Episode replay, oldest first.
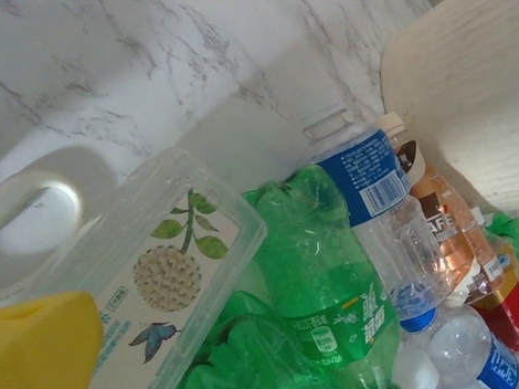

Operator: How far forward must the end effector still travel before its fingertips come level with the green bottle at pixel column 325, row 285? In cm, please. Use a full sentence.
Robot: Ignoring sideways offset, the green bottle at pixel column 325, row 285 is ahead of the fingertips along the tool axis by 9.5cm.
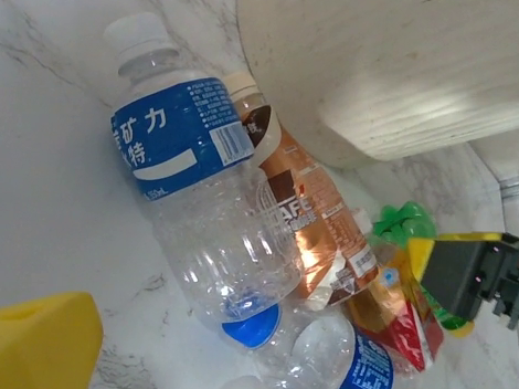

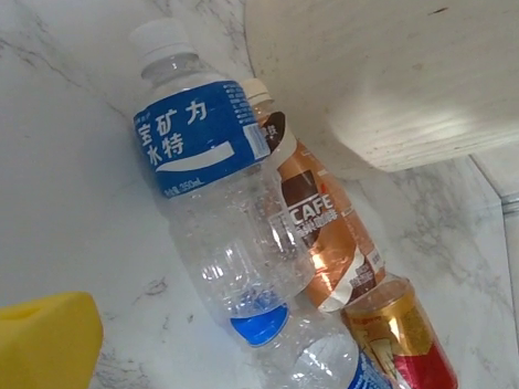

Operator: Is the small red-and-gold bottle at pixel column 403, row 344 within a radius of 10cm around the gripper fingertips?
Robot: no
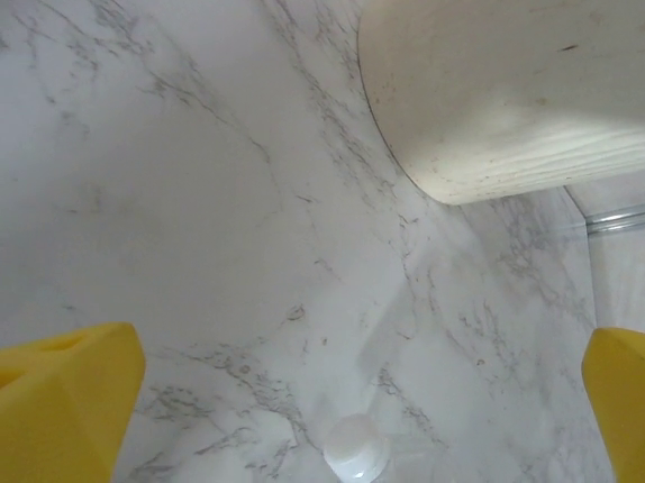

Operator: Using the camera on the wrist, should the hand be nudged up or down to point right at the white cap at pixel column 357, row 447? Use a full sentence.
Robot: To face the white cap at pixel column 357, row 447 head-on, the arm should shift in its camera frame down.
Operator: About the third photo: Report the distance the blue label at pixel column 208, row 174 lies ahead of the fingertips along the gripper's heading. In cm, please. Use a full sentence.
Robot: The fingertips would come level with the blue label at pixel column 208, row 174 after a forward move of 11.6cm.
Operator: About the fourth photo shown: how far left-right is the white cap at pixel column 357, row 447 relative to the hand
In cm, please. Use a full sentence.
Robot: The off-center distance of the white cap at pixel column 357, row 447 from the gripper centerline is 0.2cm to the left.
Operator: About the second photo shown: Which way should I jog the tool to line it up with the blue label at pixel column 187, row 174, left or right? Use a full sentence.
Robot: Horizontally, the blue label at pixel column 187, row 174 is offset from the gripper to the left.
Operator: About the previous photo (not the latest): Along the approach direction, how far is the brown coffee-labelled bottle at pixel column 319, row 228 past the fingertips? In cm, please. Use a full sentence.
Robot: Depth-wise, along the approach, the brown coffee-labelled bottle at pixel column 319, row 228 lies in front of the fingers by 15.6cm.
